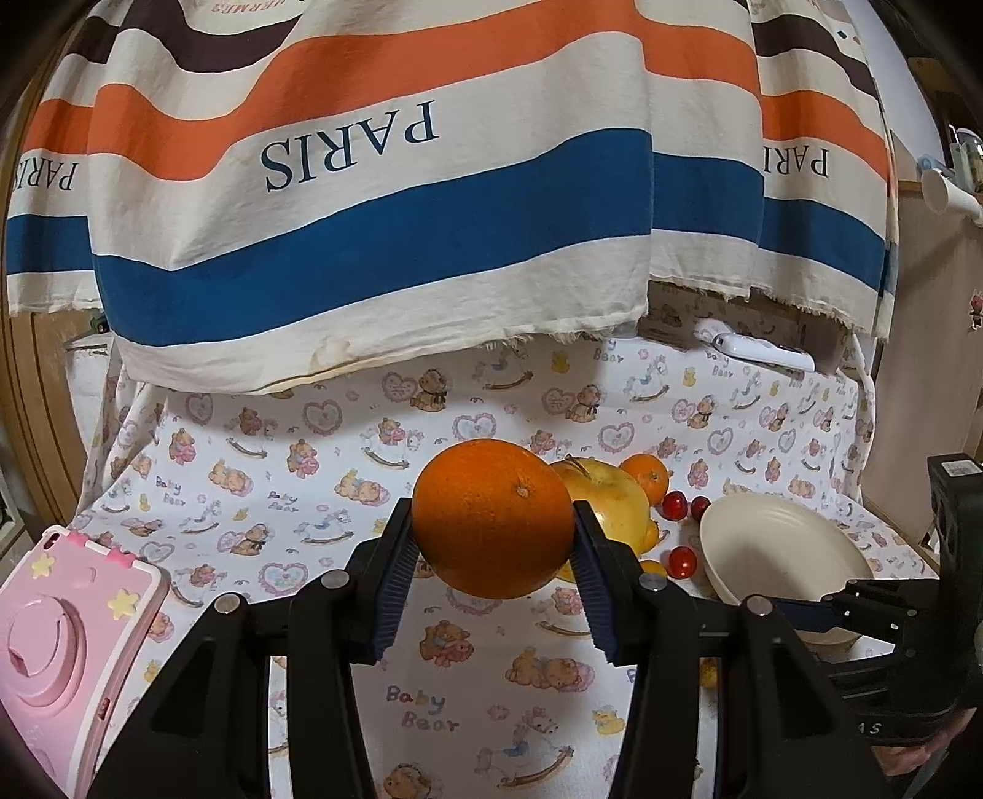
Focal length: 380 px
**Question:** The large yellow apple is fixed. To meet it, should the orange at (493, 514) go farther from the camera or closer to the camera? Reply with one of those two words.
**Answer:** Farther

**Question:** To bring the orange at (493, 514) to the cream plate at (766, 544), should the robot move it toward the left or the right side of the image?
**Answer:** Right

**Question:** Okay, so there's the orange at (493, 514). Is the cream plate at (766, 544) closer to the camera than that, or farther?
**Answer:** Farther

**Question:** Compared with 3.3 centimeters, is the orange at (493, 514) narrower? Yes or no?
**Answer:** No

